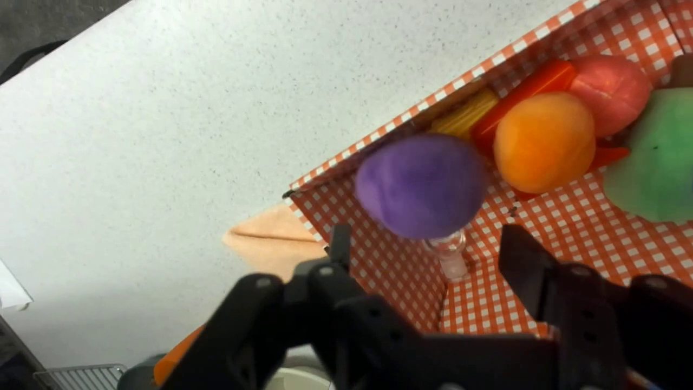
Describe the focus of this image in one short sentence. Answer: The image is somewhat soft, with the dark gripper in the foreground looking blurry.
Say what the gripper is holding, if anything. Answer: Nothing; the gripper is open
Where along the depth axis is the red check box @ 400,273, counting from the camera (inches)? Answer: 12.3 in
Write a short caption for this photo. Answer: Colourful soft objects in a checked box
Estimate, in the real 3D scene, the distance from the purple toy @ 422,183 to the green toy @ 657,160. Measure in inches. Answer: 5.3 in
